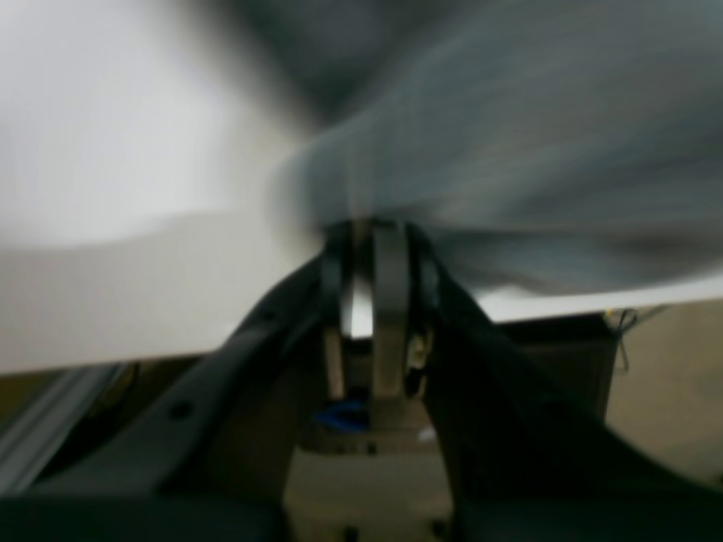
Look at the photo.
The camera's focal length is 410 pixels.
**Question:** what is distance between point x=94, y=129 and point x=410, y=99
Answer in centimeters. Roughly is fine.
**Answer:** 9 centimeters.

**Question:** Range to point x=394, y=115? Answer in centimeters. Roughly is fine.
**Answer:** 11 centimeters.

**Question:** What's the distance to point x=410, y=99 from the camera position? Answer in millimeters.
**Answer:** 110 millimeters.

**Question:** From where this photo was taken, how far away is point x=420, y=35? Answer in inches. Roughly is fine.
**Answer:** 4 inches.

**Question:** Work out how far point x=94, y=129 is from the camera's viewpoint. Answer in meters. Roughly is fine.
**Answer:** 0.12 meters.

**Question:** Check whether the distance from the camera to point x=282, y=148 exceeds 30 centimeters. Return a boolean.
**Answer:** False

